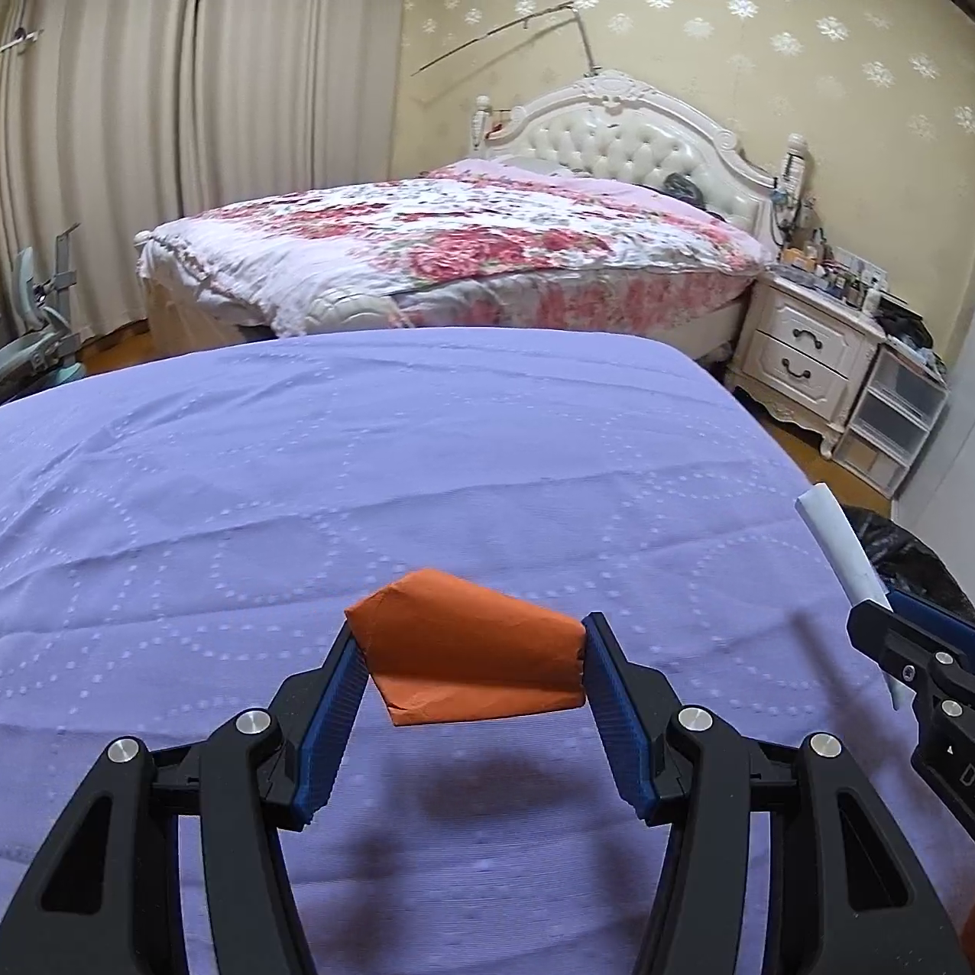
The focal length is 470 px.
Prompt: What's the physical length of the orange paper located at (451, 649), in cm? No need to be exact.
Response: 5

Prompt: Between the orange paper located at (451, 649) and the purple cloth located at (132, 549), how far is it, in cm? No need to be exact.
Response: 18

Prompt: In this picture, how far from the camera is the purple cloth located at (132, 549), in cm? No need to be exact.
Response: 19

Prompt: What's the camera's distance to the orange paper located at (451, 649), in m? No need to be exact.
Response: 0.11

